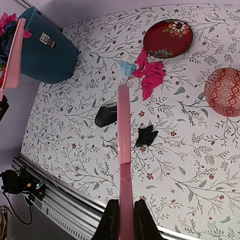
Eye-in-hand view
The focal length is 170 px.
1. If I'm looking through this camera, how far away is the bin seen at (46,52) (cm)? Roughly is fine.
Around 50 cm.
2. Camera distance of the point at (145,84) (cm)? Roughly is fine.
Around 47 cm.
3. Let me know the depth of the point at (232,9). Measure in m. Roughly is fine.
Around 0.39 m.
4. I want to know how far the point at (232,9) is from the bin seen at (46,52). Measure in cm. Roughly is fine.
Around 64 cm.
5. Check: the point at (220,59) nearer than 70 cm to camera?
Yep.
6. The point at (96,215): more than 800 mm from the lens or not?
Nope.
